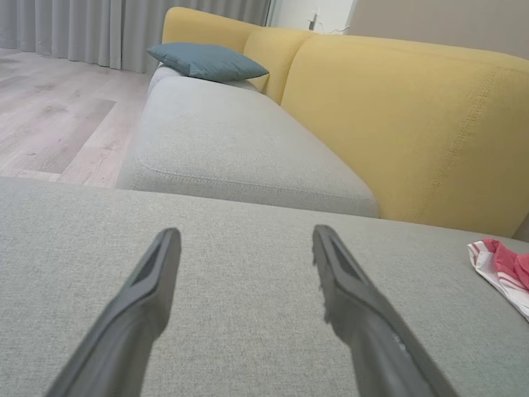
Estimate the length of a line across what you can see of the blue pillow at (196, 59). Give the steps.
Actual size ≈ 65.6 cm
Endpoints: (147, 50), (267, 73)
Size in pixels = √((267 − 147)² + (73 − 50)²) = 122 px
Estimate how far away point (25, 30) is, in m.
3.10
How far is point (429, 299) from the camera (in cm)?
35.0
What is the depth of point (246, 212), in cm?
46.6
